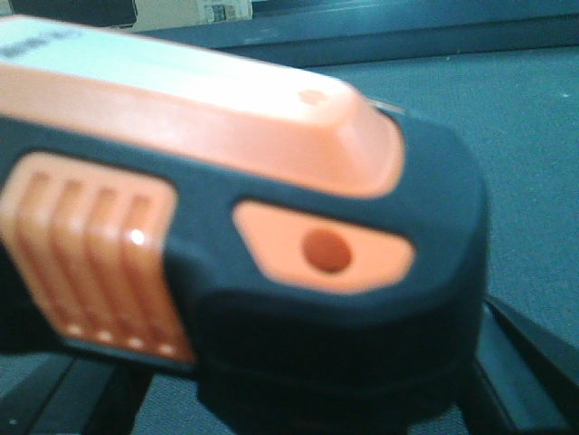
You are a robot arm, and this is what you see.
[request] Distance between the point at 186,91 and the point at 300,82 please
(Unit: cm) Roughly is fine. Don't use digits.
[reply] two centimetres
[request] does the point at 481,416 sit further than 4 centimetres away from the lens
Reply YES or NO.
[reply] YES
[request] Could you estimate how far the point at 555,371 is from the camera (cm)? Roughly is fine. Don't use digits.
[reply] seven centimetres
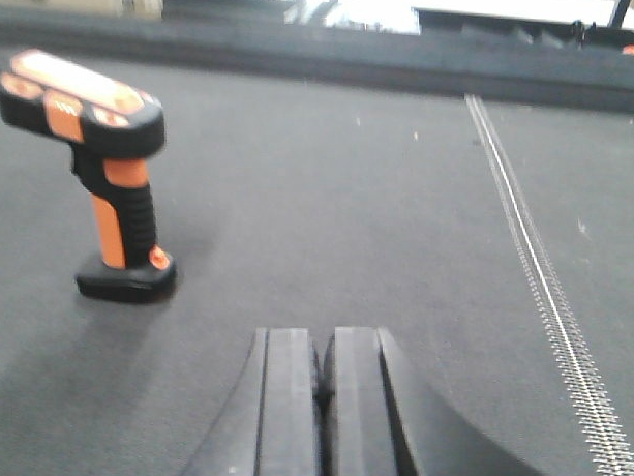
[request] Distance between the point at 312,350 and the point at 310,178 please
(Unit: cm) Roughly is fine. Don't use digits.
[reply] fifty-three centimetres
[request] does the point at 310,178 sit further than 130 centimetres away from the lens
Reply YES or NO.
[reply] NO
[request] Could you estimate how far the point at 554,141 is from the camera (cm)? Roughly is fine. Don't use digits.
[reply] seventy-six centimetres
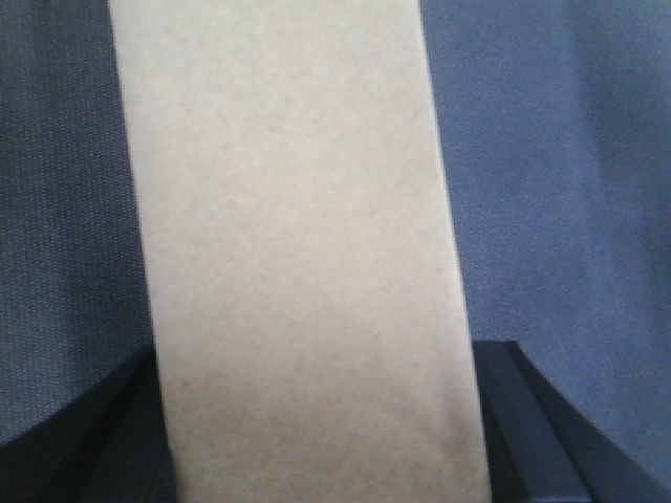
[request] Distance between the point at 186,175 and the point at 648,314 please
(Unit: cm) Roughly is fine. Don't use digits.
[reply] thirty-seven centimetres
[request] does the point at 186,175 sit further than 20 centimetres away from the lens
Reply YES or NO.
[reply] NO
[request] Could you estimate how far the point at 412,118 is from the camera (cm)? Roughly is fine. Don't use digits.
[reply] eight centimetres
